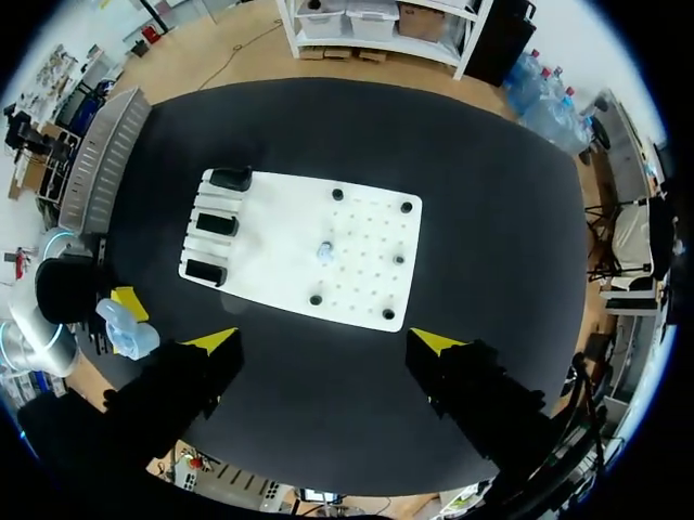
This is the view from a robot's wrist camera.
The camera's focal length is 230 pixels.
### Tell me the distance from the viewpoint to the surface at (181, 179).
(a) 0.147 meters
(b) 0.292 meters
b

### Is the surface at (489, 221) less than 0.11 meters from the camera?
(a) Yes
(b) No
b

### distance the surface at (246, 174) and the surface at (393, 277)
(a) 0.203 meters
(b) 0.096 meters
(c) 0.045 meters
a

